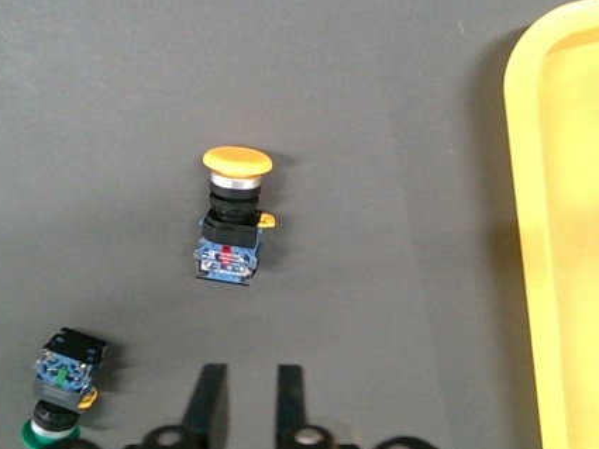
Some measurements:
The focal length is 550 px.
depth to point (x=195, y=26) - 304 millimetres
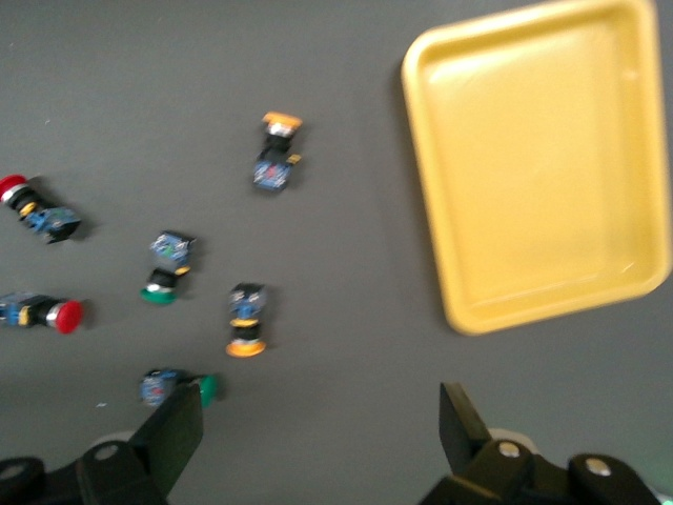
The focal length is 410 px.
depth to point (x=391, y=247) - 483 millimetres
